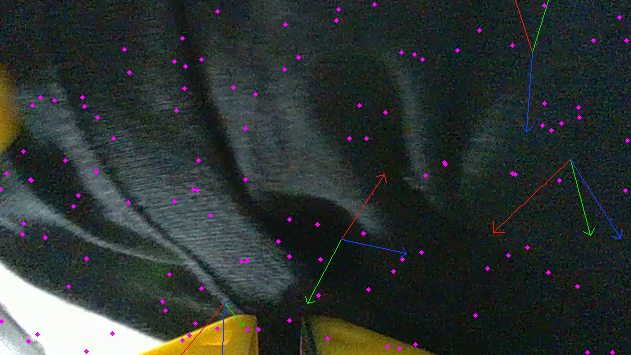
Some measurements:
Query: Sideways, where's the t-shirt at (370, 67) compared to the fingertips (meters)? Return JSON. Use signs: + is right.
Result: {"right_m": 0.015}
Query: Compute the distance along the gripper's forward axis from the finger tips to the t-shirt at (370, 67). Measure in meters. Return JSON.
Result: {"estimate_m": 0.007}
